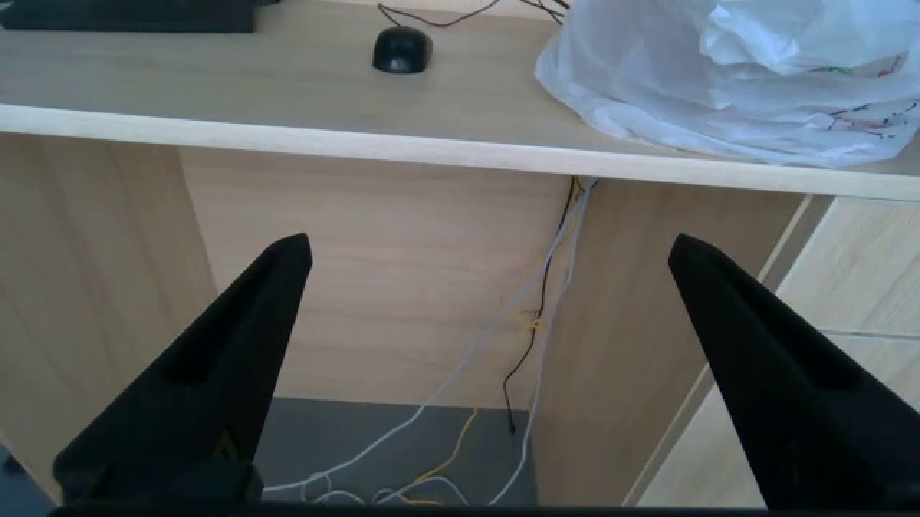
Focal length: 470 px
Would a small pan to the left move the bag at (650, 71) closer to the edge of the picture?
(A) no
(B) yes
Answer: B
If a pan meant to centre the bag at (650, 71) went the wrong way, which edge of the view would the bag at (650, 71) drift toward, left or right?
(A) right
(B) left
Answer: A
